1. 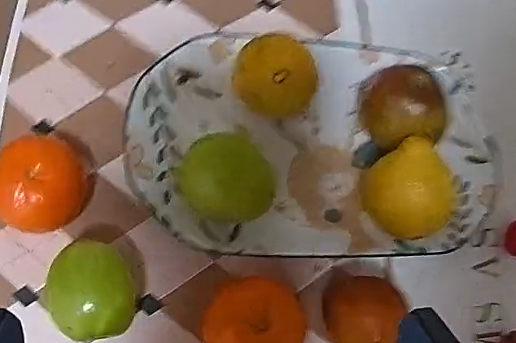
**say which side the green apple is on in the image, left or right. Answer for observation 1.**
left

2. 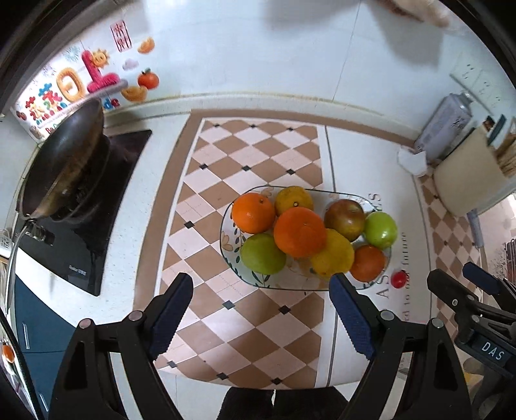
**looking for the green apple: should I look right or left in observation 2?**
right

